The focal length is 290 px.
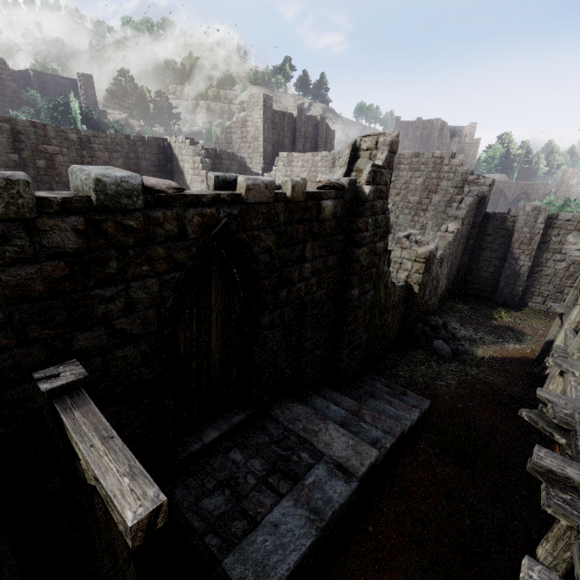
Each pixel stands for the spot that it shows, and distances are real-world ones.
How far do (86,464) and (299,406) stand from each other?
5.40 m

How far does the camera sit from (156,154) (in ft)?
70.9

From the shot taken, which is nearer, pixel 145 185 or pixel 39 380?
pixel 39 380

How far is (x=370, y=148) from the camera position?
7.33 metres

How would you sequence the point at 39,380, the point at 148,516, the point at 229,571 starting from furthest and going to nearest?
1. the point at 229,571
2. the point at 39,380
3. the point at 148,516

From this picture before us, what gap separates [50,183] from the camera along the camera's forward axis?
691 inches

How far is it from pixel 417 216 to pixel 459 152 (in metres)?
67.9

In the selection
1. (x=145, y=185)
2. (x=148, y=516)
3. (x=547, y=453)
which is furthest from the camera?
(x=547, y=453)

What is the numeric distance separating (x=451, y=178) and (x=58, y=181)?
2465 centimetres

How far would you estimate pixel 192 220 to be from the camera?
148 inches

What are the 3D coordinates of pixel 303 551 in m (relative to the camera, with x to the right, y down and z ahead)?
(0.19, 3.72, 4.12)

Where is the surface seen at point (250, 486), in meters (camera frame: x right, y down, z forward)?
(-0.68, 3.37, 4.99)

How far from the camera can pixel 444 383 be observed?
414 inches

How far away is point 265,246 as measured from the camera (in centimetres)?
499

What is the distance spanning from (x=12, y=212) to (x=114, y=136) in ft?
70.7

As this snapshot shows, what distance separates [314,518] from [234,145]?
3344cm

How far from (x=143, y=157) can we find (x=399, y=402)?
2269cm

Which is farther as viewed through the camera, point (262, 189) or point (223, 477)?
point (223, 477)

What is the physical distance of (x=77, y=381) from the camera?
7.23 ft

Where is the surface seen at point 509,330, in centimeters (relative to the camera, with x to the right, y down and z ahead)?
(1169, 214, 1542)

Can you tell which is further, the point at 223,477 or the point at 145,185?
the point at 223,477

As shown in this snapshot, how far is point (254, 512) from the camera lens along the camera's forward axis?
4.61 meters

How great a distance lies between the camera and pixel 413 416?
7910 mm
